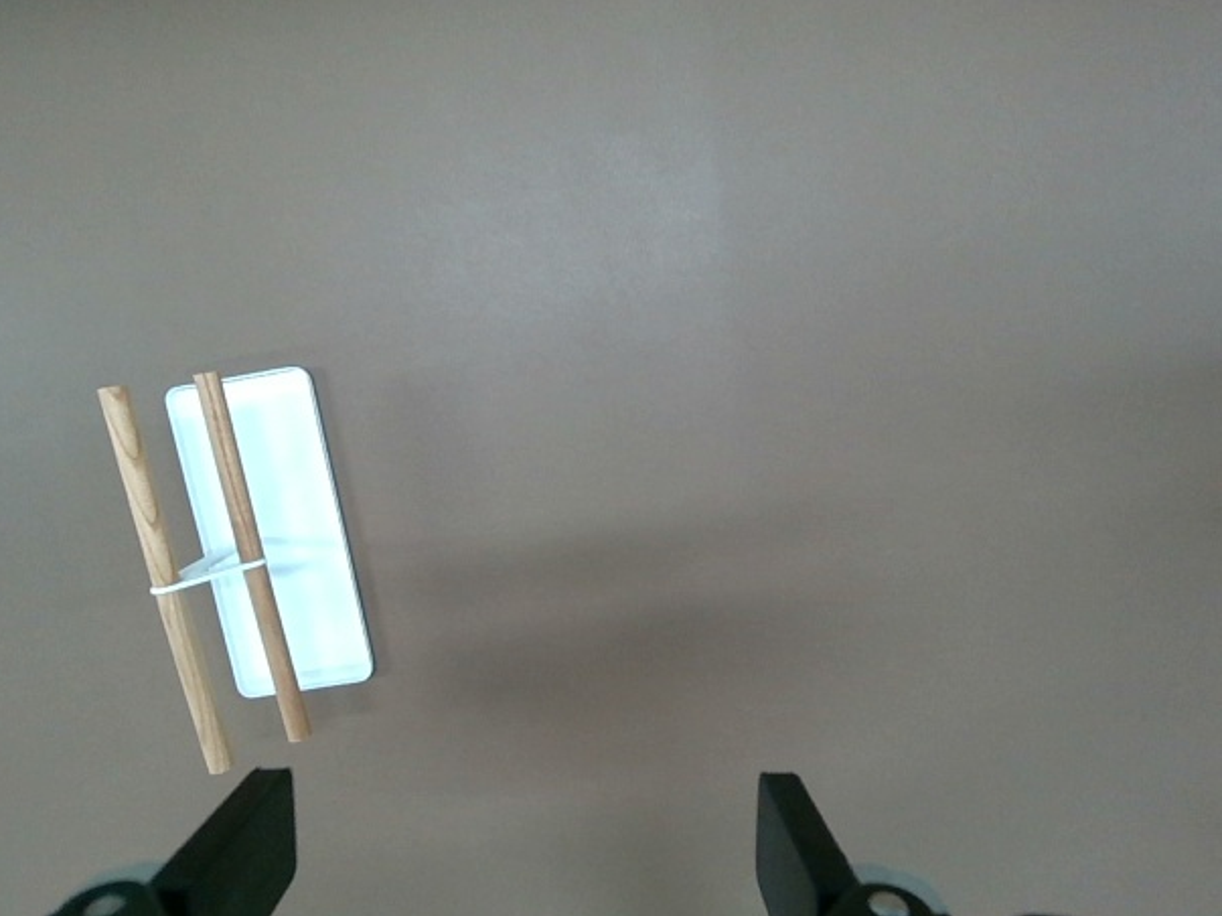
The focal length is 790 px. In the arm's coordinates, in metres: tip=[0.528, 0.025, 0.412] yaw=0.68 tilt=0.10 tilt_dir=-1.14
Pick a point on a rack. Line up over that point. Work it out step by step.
Rack: at (242, 566)
Going straight down, the gripper lands at: (580, 469)
Error right in the picture ≈ -0.208 m
Error up in the picture ≈ -0.040 m
Picture right, in the arm's axes = (cos(yaw), sin(yaw)) = (cos(0.68), sin(0.68)) = (0.778, 0.629)
Picture up, in the arm's axes = (-sin(yaw), cos(yaw)) = (-0.629, 0.778)
Move = error right * picture right + error up * picture up = -0.208 * (0.778, 0.629) + (-0.040) * (-0.629, 0.778) = (-0.137, -0.162) m
New position = tip + move = (0.528, 0.025) + (-0.137, -0.162) = (0.391, -0.137) m
Distance to move = sqrt((-0.137)^2 + (-0.162)^2) = 0.212 m
Lined up before moving (within 0.02 m)? 0.212 >= 0.02, so no
